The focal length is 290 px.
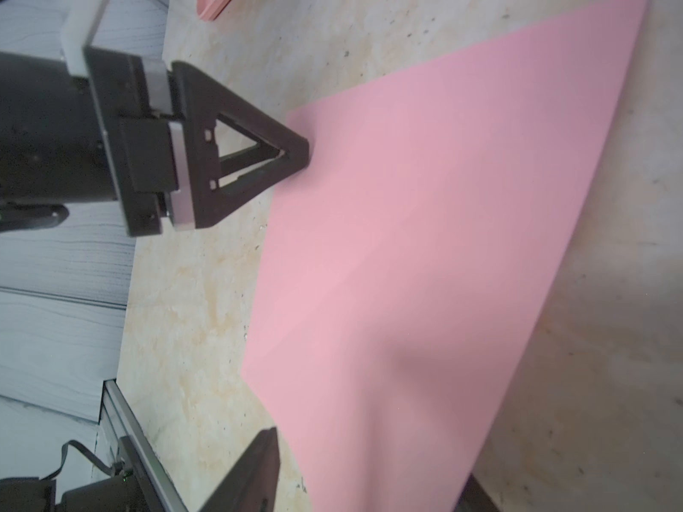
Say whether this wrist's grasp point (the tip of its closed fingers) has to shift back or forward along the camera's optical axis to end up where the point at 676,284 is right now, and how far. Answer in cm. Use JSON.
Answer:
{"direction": "back", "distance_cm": 2.2}

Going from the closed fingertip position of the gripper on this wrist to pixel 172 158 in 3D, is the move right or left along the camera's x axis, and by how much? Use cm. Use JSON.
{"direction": "left", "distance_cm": 7.7}

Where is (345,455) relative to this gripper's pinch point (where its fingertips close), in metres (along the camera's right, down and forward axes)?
(-0.001, 0.033, 0.039)

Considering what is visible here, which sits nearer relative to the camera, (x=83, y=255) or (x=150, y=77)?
(x=150, y=77)

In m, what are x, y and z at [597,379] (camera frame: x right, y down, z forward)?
(0.073, 0.033, 0.077)

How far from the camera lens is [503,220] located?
0.098 m

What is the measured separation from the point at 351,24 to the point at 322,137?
0.207ft

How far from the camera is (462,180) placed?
4.35 inches

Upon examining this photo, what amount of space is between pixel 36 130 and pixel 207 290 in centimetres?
17.9

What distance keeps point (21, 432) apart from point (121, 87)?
66.0cm

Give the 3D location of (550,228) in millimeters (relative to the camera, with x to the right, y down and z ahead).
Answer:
(66, -8, 89)

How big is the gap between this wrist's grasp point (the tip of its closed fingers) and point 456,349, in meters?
0.047

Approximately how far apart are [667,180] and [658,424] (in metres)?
0.059

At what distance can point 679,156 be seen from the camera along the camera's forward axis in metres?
0.073

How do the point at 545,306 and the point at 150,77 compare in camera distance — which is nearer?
the point at 545,306

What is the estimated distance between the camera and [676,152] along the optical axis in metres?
0.074

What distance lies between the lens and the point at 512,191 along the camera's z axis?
98 mm

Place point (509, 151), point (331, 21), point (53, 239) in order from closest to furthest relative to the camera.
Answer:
point (509, 151) < point (331, 21) < point (53, 239)

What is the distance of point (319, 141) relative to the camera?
181 mm

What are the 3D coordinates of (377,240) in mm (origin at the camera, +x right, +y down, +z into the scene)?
(17, -6, 136)

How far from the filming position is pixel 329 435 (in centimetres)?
14.0

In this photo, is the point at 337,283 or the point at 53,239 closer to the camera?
the point at 337,283

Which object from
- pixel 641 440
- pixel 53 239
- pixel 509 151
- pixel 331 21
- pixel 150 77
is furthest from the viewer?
pixel 53 239

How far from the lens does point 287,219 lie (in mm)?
194

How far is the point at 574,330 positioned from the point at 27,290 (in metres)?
0.706

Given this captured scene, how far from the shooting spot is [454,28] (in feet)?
0.414
